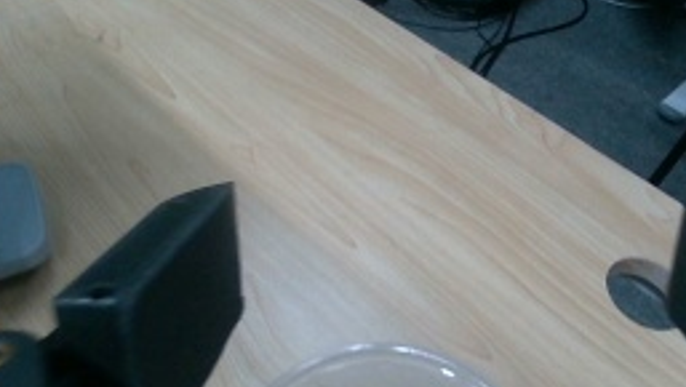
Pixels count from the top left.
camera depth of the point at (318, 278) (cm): 33
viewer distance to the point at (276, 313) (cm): 31
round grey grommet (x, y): (641, 292)
